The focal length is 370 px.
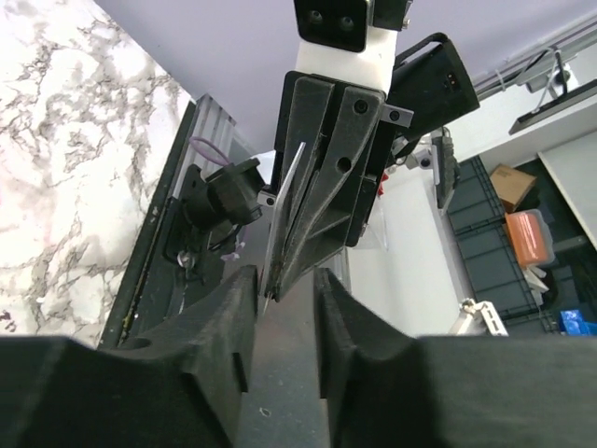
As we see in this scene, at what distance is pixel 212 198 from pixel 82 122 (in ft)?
0.653

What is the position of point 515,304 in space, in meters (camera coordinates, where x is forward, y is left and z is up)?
(2.052, -1.210, -0.431)

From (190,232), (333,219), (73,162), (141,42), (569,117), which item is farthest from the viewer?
(569,117)

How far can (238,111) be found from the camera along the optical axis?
2.635 ft

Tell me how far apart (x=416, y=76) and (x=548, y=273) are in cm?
276.7

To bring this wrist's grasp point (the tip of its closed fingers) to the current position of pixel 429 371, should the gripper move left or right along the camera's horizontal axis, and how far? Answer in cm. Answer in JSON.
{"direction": "right", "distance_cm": 2.0}

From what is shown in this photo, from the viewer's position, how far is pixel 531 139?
2691mm

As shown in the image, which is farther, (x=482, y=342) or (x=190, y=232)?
(x=190, y=232)

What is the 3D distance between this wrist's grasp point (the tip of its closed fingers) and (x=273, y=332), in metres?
0.549

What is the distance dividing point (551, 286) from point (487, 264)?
57.9 cm

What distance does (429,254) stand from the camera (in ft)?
8.324

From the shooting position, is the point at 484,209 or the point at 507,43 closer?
the point at 507,43

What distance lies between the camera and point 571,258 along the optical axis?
2.424 m

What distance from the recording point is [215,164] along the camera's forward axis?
714mm

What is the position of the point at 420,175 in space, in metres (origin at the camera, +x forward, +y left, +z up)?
(2.942, -0.956, 0.424)

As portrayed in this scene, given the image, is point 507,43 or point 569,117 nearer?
point 507,43

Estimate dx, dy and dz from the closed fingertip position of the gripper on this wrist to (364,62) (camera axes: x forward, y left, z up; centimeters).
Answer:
(6.3, -4.3, 11.6)

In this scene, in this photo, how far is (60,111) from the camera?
0.469 metres

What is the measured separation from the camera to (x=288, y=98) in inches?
8.52

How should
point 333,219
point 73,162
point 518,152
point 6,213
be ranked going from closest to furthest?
point 333,219
point 6,213
point 73,162
point 518,152

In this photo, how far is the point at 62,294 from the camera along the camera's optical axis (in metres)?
0.390

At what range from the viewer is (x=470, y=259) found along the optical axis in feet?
7.699

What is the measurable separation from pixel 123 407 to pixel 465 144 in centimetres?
304.4

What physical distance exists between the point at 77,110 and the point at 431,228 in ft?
8.148

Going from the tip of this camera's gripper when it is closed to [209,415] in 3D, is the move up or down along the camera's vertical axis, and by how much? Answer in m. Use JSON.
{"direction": "down", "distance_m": 0.024}

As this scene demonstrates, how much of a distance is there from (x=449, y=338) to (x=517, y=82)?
0.837 metres

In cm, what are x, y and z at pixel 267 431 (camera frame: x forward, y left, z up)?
(56.3, 5.3, -31.5)
